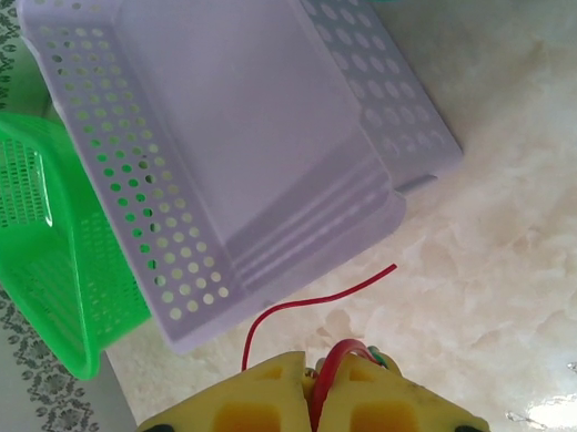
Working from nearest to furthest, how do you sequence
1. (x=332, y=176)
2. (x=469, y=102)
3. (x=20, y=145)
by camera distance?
(x=469, y=102) < (x=332, y=176) < (x=20, y=145)

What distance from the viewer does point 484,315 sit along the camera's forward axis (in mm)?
236

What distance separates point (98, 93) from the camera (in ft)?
1.311

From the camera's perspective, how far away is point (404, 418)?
0.069 metres

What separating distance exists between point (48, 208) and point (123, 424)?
37.2cm

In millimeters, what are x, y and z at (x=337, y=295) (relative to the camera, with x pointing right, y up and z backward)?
(36, -57, -312)

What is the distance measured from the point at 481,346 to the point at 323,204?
5.19 inches

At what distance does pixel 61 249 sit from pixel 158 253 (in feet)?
1.357

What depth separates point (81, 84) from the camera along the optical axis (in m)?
0.394

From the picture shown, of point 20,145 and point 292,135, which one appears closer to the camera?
point 292,135

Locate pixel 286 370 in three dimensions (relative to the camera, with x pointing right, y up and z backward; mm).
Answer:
(0, -29, -82)

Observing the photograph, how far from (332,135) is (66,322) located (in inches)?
17.70

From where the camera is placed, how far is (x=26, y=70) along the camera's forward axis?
1.973 ft

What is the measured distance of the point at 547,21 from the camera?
18.3 cm

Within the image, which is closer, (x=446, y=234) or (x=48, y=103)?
(x=446, y=234)

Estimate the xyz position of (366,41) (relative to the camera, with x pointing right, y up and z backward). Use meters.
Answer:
(0.038, 0.085, -0.209)

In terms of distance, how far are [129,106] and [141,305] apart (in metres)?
0.222

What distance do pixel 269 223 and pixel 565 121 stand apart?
0.216 metres

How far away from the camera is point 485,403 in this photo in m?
0.249

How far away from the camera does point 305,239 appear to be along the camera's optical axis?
0.320 metres

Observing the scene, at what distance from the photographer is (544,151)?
0.196 m

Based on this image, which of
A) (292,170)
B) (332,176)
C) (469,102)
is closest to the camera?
(469,102)

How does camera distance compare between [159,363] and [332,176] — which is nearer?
[332,176]
